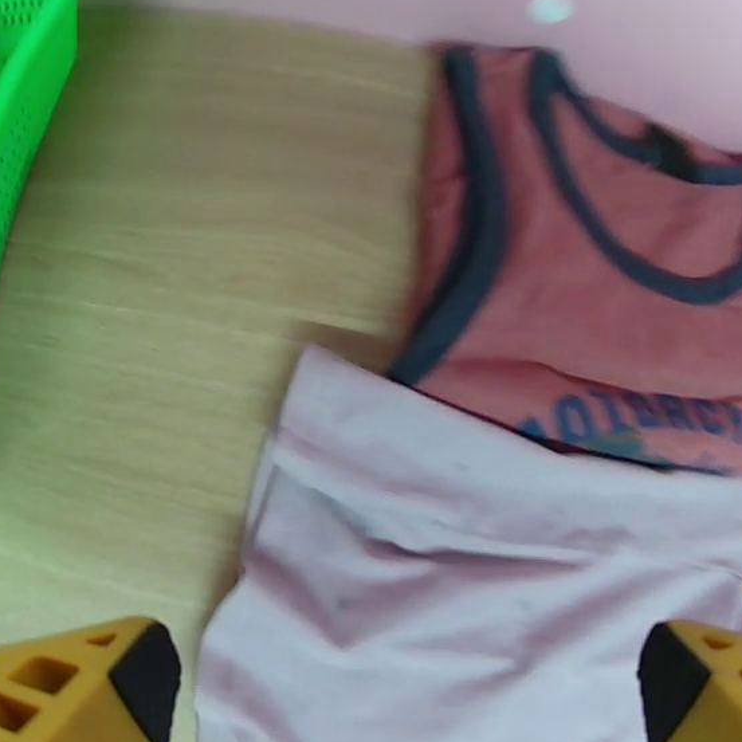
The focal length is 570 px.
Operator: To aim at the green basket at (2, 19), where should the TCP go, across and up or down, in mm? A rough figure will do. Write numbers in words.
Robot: left: two hundred sixty-one millimetres; up: one hundred ninety millimetres
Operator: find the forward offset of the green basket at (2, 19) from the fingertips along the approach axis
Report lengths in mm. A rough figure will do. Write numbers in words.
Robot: two hundred forty-six millimetres
